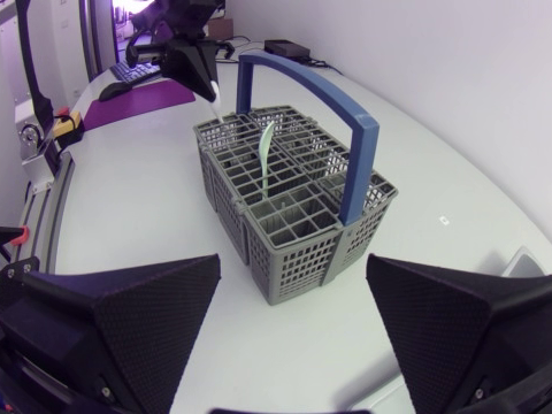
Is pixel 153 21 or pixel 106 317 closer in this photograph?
pixel 106 317

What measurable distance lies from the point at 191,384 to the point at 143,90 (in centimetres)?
83.0

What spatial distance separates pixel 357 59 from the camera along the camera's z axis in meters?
0.79

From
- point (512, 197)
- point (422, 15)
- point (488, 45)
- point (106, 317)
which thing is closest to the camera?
point (106, 317)

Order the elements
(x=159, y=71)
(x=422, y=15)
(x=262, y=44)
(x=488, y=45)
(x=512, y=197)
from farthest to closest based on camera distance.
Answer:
1. (x=262, y=44)
2. (x=159, y=71)
3. (x=422, y=15)
4. (x=512, y=197)
5. (x=488, y=45)

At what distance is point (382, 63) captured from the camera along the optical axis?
0.70 meters

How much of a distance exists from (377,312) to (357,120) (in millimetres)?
222

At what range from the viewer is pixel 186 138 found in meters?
0.51

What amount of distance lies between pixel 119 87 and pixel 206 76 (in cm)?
63.8

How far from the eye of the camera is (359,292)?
0.29 m

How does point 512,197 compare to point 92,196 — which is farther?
point 512,197

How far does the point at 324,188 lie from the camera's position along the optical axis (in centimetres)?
24.2

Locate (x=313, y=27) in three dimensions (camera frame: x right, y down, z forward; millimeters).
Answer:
(149, -783, 937)

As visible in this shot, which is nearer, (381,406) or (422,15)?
(381,406)

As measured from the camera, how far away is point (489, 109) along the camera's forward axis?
0.43 metres

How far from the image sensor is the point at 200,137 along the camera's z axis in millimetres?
301

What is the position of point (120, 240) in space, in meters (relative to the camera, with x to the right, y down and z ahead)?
(-0.225, 0.051, 0.327)

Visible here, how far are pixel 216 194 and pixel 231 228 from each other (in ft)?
0.15

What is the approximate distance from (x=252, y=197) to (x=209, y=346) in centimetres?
16.4

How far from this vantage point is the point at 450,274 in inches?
2.34

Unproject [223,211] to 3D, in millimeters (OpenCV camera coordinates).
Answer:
(-65, 5, 320)

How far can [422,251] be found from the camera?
33.6 centimetres

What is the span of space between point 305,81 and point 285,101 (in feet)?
1.66
